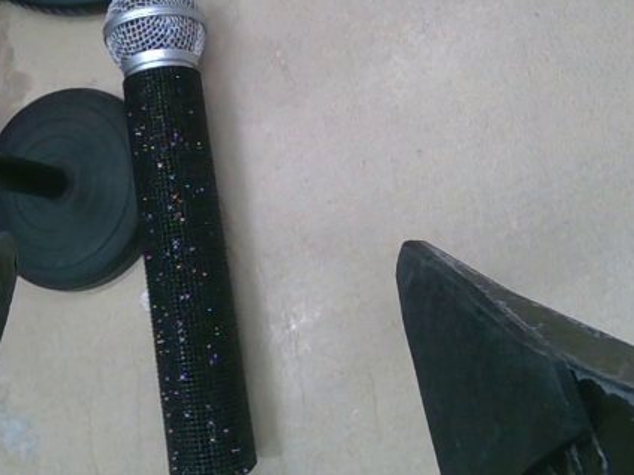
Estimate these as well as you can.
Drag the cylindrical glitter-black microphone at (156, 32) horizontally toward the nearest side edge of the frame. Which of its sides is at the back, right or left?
Right
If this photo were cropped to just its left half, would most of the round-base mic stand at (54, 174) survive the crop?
Yes
